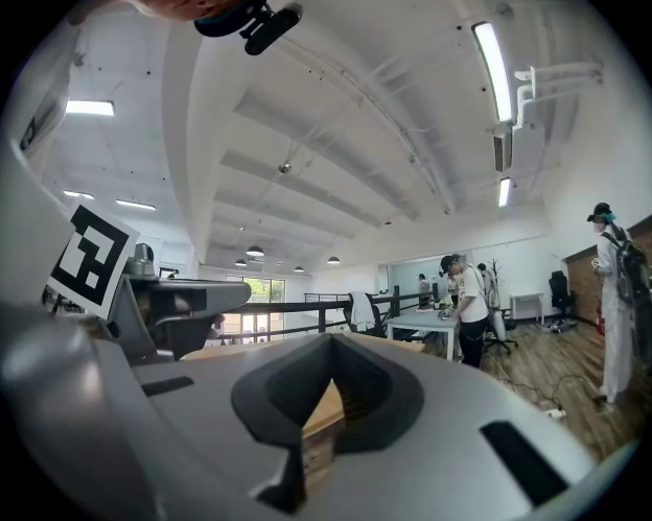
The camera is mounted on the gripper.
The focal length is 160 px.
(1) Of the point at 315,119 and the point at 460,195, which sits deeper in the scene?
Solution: point at 460,195
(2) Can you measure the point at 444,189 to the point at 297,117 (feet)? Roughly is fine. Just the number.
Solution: 12
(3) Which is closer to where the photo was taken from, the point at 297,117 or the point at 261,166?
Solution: point at 297,117
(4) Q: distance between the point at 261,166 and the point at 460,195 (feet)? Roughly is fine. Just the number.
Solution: 17
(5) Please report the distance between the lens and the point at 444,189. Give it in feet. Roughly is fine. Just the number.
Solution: 10
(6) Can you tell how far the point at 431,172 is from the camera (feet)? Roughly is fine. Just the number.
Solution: 8
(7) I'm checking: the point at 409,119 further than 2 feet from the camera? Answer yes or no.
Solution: yes
